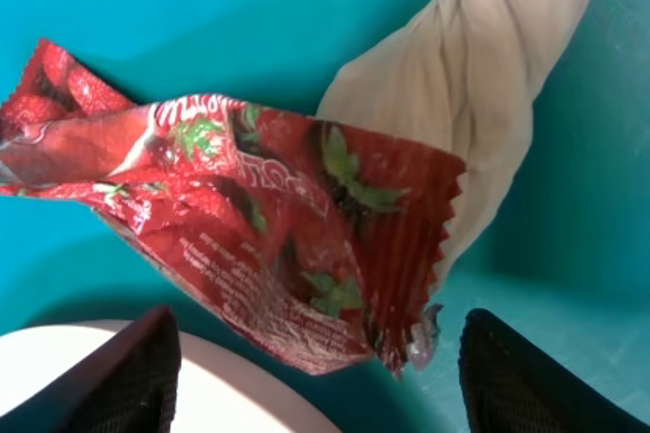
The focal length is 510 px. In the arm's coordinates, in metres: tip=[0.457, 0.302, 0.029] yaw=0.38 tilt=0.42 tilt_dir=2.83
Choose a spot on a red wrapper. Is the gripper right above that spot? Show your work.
Red wrapper: at (282, 207)
Spot straight below the gripper: (316, 335)
Offset right in the picture ≈ -0.005 m
Offset up in the picture ≈ 0.026 m
Picture right, in the arm's axes = (cos(yaw), sin(yaw)) = (cos(0.38), sin(0.38)) = (0.929, 0.371)
Picture up, in the arm's axes = (-sin(yaw), cos(yaw)) = (-0.371, 0.929)
Move = offset right * picture right + offset up * picture up = -0.005 * (0.929, 0.371) + 0.026 * (-0.371, 0.929) = (-0.014, 0.022) m
Target = tip + move = (0.457, 0.302) + (-0.014, 0.022) = (0.443, 0.324) m
Length of the move = sqrt((-0.014)^2 + 0.022^2) = 0.026 m
Lined up (within 0.02 m)? 0.026 >= 0.02, so no
